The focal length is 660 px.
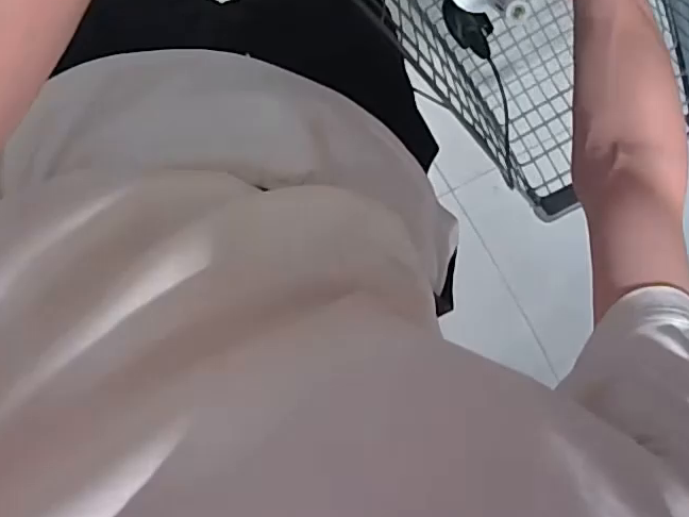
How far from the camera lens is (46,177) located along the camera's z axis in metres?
0.391

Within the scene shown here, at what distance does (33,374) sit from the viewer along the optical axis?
0.203 metres

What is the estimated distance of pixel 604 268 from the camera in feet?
1.195

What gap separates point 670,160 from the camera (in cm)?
37.6

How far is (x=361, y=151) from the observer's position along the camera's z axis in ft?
1.451

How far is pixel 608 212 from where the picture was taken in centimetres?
37.7

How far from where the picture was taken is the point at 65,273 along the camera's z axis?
24.8 cm
